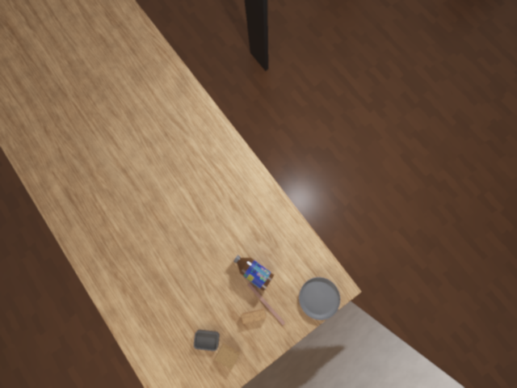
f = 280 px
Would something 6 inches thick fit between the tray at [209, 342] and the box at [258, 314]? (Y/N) N.
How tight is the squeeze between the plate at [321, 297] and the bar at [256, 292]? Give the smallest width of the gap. 3 inches.
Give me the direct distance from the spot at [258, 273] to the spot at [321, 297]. 10 inches.
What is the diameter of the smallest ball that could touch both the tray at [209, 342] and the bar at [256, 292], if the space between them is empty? 7 inches.
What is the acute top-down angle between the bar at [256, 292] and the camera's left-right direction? 47°.
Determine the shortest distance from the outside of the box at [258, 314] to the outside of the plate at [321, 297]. 5 inches.
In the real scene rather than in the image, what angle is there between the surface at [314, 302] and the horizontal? 0°.
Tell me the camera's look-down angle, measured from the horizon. 80°.
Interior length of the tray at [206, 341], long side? 3 inches.
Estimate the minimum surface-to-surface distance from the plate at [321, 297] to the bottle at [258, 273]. 4 inches.
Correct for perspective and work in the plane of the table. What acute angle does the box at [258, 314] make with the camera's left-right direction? 12°.
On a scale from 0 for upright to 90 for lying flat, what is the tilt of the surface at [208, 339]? 90°.
